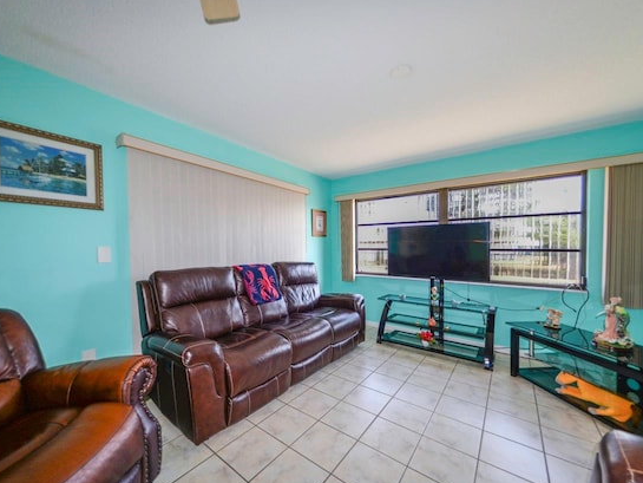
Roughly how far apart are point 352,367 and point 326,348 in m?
0.36

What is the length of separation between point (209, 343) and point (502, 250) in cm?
318

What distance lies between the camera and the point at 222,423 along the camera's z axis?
5.37ft

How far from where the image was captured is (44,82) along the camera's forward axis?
184cm

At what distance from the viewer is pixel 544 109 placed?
6.36 feet

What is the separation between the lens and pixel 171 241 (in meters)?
2.44

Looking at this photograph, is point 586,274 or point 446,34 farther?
point 586,274

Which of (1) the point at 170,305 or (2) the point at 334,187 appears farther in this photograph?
(2) the point at 334,187

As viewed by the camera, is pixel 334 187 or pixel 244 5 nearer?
pixel 244 5

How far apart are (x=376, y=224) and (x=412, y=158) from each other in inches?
45.0

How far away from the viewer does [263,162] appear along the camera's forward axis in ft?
10.6

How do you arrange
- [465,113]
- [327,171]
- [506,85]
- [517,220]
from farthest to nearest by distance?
[327,171] → [517,220] → [465,113] → [506,85]

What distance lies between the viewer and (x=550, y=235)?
8.26ft

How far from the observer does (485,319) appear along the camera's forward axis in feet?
8.77

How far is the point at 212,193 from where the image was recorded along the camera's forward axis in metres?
2.73

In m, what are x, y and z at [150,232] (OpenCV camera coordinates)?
(-1.49, -0.08, 2.31)

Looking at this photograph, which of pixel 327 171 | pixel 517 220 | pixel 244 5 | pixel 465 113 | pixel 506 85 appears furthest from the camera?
pixel 327 171

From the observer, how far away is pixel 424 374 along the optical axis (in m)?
2.28

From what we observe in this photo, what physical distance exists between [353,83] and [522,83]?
1.22m

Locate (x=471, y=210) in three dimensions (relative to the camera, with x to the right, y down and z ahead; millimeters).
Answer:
(1948, -395, 2987)

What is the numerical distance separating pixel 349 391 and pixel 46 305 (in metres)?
2.30

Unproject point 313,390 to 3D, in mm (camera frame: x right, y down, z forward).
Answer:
(-50, 1268, 2113)

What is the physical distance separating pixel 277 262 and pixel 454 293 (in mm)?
2292
